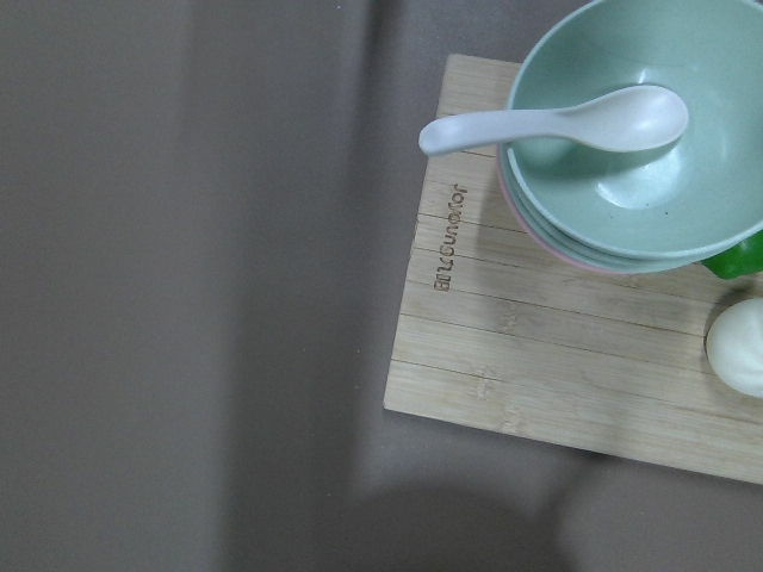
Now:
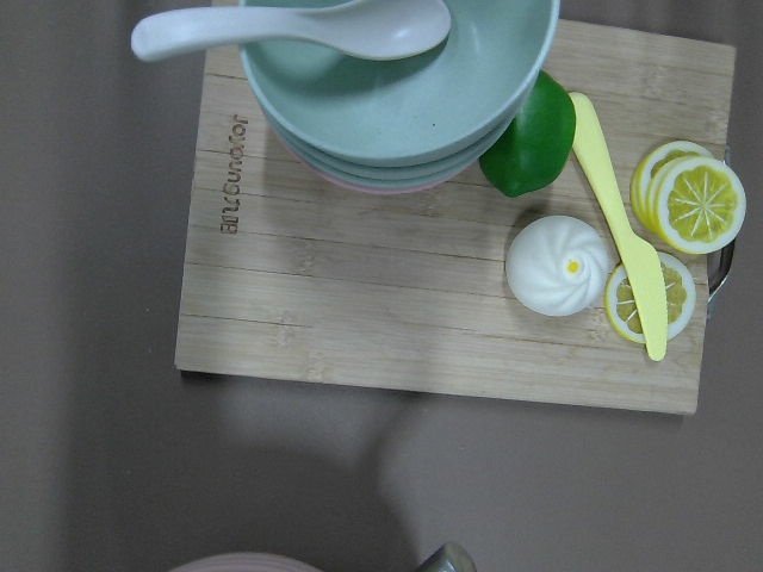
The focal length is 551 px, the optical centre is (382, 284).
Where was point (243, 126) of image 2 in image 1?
[462, 195]
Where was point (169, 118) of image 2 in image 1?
[394, 183]
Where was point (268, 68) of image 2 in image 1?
[520, 159]
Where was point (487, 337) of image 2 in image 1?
[680, 410]
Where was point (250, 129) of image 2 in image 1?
[468, 197]
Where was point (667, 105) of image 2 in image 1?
out of view
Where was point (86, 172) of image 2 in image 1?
[319, 226]
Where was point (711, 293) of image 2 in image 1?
out of view
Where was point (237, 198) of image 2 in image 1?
[451, 259]
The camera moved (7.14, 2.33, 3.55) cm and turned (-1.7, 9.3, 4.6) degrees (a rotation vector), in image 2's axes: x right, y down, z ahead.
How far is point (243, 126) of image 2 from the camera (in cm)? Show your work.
In image 1: (462, 195)
Lens distortion: small
With the camera's turn undone = (462, 195) rotated by (1.7, -9.3, -4.6) degrees = (364, 176)
Shift in x = 364 - 243 = 121 px
Pixels from centre = 364 - 382 = -18 px
Depth = (focal length × move right - pixels from centre × move ahead) / shift = (551 × 7.14 - (-18) × 3.55) / 121 = (3934.14 - (-63.9)) / 121 = 3998.04 / 121 = 33.0 cm
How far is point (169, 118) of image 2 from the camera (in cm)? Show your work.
In image 1: (394, 183)
Lens distortion: small
With the camera's turn undone = (394, 183) rotated by (1.7, -9.3, -4.6) degrees = (295, 168)
Shift in x = 295 - 169 = 126 px
Pixels from centre = 295 - 382 = -87 px
Depth = (focal length × move right - pixels from centre × move ahead) / shift = (551 × 7.14 - (-87) × 3.55) / 126 = (3934.14 - (-308.85)) / 126 = 4242.99 / 126 = 33.7 cm
